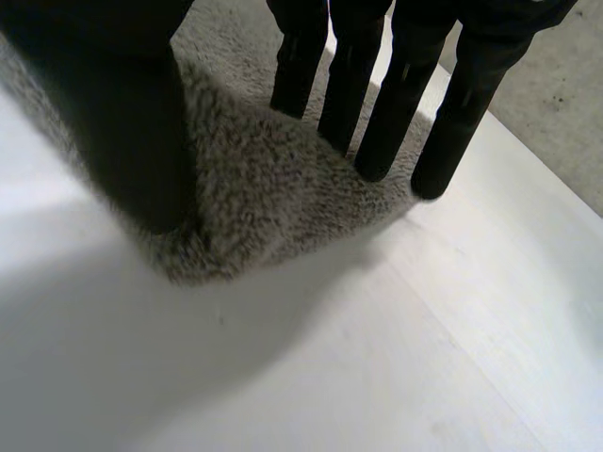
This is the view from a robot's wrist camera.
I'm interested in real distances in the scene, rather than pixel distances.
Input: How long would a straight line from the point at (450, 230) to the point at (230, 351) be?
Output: about 184 mm
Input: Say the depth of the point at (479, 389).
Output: about 166 mm
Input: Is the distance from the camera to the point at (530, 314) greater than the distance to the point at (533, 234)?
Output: no
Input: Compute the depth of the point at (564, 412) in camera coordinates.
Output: about 189 mm
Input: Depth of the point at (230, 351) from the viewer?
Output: about 118 mm
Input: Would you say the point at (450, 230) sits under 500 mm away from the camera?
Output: yes
